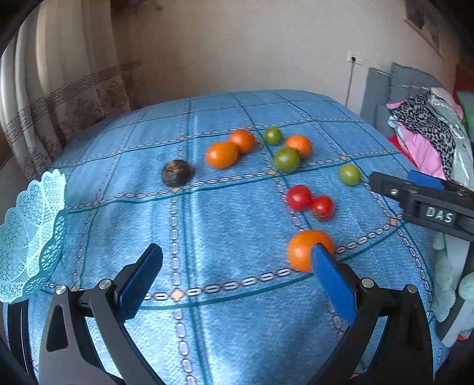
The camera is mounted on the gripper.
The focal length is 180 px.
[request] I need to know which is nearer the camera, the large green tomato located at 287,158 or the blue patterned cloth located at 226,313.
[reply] the blue patterned cloth
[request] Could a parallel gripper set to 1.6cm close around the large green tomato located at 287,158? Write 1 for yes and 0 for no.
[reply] 0
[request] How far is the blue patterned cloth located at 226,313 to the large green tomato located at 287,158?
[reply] 7.1in
